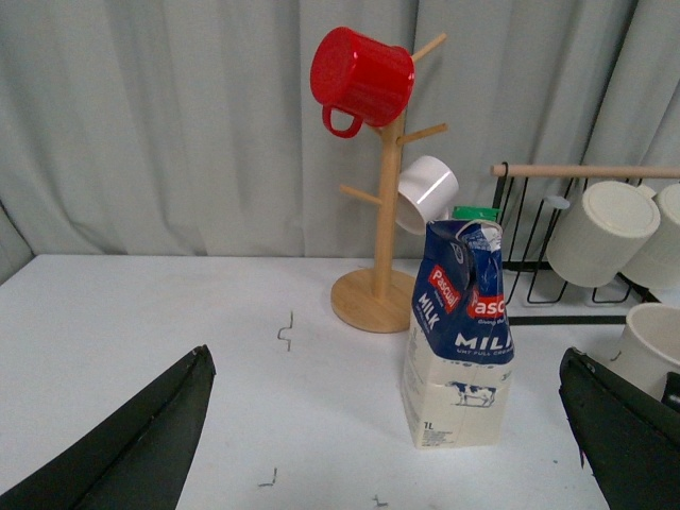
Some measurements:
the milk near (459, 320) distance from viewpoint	291 millimeters
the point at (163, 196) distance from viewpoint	562 millimeters
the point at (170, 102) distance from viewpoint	493 millimeters
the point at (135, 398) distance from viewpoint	79 millimeters
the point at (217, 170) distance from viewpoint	531 millimeters
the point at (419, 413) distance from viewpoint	349 millimeters
